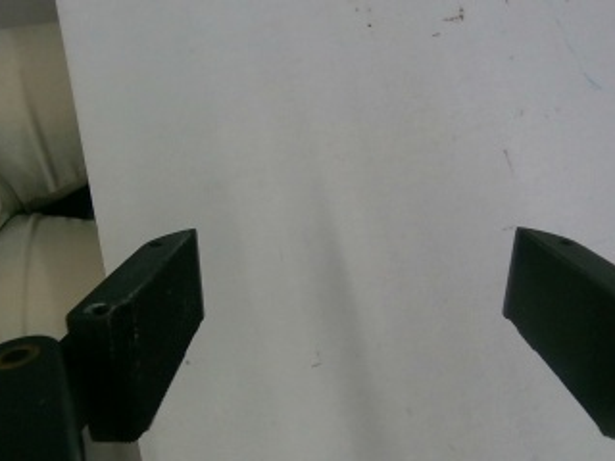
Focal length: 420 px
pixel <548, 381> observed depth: 21.5 centimetres
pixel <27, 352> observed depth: 6.6 centimetres
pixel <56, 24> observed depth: 40.4 centimetres
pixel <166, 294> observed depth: 8.2 centimetres
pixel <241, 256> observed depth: 23.3 centimetres
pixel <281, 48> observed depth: 25.6 centimetres
